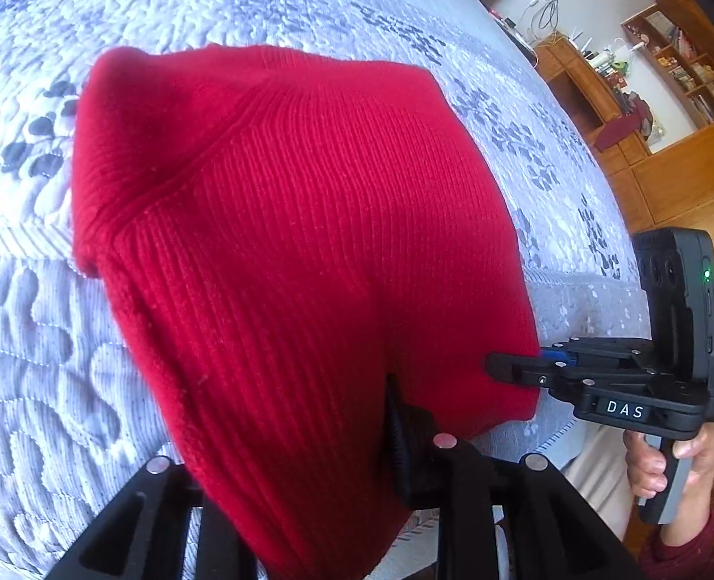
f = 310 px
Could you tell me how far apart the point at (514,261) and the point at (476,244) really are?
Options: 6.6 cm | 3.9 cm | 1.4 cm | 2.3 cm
3.9 cm

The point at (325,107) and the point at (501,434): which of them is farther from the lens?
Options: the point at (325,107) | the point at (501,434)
the point at (501,434)

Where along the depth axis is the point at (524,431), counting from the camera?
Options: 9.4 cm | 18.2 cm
18.2 cm

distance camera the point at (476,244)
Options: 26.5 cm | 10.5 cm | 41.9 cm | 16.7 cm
16.7 cm

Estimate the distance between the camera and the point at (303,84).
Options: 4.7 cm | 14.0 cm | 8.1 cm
14.0 cm

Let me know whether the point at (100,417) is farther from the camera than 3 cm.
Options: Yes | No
Yes

